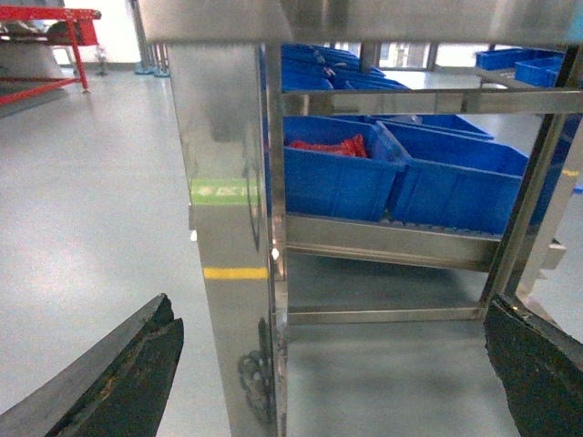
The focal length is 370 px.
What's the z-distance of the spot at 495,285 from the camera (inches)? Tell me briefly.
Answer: Roughly 37.2 in.
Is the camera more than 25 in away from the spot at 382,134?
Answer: Yes.
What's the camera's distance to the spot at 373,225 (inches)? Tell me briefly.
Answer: Depth: 35.5 in.
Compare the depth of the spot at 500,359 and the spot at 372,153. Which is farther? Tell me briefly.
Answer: The spot at 372,153.
